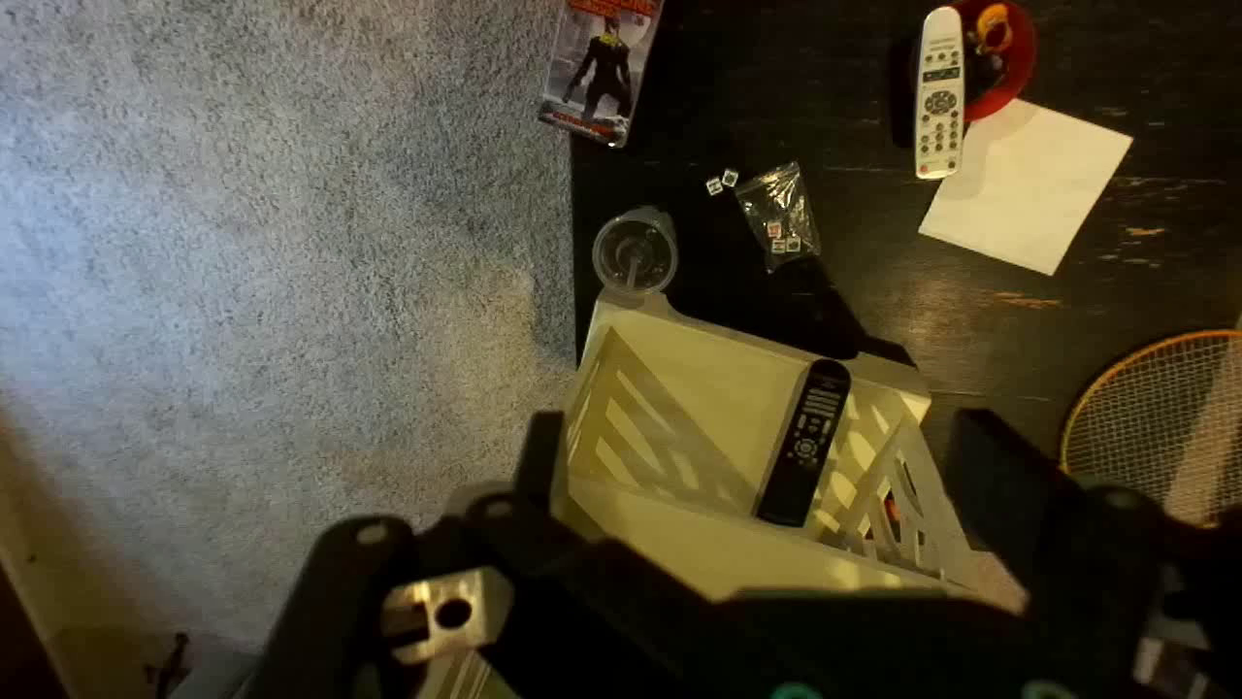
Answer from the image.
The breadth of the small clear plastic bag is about 7.3 cm.
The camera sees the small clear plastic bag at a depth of 86.4 cm.
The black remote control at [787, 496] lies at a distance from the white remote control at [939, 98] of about 49.0 cm.
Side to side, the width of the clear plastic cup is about 9.1 cm.
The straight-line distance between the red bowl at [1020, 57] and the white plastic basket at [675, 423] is 55.0 cm.
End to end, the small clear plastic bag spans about 11.4 cm.
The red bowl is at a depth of 72.4 cm.
